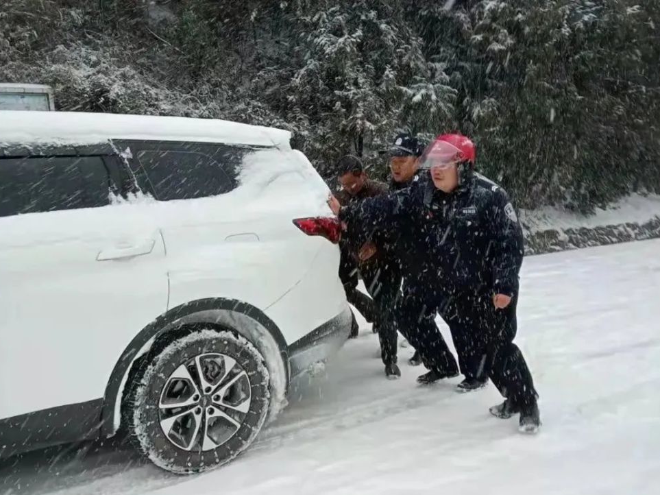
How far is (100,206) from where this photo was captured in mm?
2883

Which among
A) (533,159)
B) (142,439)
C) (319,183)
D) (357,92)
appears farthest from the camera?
(533,159)

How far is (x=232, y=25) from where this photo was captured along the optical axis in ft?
34.3

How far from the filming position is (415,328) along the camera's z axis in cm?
405

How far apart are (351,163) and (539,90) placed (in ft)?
23.8

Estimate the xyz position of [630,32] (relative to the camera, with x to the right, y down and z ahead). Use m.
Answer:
(5.66, -4.05, 11.46)

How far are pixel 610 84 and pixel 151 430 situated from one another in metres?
12.1

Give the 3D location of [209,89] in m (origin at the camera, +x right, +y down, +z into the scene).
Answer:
(-1.94, -2.54, 9.80)

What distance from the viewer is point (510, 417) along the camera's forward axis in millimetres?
3557

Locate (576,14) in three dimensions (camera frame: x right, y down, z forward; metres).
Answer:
(4.35, -4.11, 10.74)

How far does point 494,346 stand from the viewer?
3.37 meters

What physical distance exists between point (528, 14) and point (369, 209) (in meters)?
7.66

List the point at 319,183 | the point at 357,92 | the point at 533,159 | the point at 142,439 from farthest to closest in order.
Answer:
the point at 533,159 > the point at 357,92 > the point at 319,183 > the point at 142,439

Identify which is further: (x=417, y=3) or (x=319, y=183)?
(x=417, y=3)

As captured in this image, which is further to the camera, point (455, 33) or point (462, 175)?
point (455, 33)

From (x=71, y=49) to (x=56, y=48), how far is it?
10.0 inches

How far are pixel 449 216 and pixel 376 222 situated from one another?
528mm

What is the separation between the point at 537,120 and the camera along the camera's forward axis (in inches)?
417

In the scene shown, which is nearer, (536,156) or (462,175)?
(462,175)

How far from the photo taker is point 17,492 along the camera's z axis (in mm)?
2941

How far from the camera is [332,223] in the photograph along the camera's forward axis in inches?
138

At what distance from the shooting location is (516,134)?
10.6 meters

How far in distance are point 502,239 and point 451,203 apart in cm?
37
